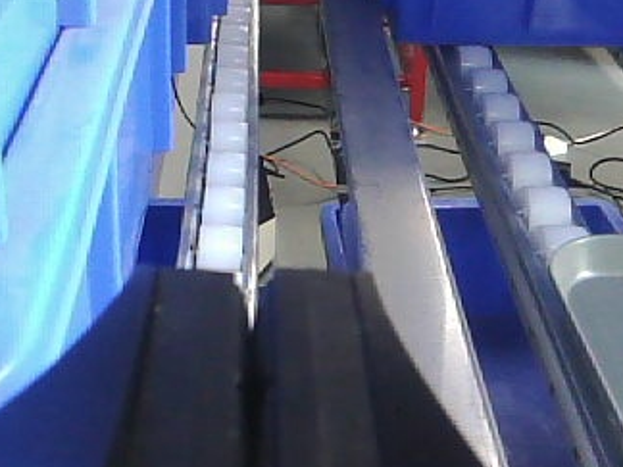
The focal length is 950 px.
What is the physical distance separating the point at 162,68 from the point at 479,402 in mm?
223

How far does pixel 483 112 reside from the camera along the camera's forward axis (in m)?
0.603

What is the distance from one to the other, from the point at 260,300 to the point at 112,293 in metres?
0.224

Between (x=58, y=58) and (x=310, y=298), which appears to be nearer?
(x=310, y=298)

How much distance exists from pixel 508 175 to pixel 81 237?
36.0 cm

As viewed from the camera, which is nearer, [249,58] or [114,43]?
[114,43]

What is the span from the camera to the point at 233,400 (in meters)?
0.091

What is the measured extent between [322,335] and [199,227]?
390mm

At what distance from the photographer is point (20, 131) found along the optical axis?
0.725 ft

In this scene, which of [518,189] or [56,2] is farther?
[518,189]

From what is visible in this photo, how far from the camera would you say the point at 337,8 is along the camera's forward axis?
705 mm

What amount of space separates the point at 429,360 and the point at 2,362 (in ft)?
0.847

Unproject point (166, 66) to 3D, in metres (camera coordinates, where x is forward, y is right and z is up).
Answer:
(0.483, -0.075, 0.086)

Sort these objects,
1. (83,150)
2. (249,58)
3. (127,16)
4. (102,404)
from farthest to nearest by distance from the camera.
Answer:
1. (249,58)
2. (127,16)
3. (83,150)
4. (102,404)

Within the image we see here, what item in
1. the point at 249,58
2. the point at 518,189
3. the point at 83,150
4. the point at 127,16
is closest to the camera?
the point at 83,150

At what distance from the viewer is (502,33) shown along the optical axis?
0.654 m

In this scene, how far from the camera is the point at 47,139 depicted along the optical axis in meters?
0.220

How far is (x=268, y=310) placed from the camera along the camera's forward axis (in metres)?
0.103

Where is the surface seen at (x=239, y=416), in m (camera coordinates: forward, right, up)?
(0.089, -0.007, -0.017)

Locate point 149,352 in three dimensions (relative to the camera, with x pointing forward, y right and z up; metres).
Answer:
(0.095, -0.016, -0.012)

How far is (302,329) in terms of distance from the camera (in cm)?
10.0

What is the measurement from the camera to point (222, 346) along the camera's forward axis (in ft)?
0.322
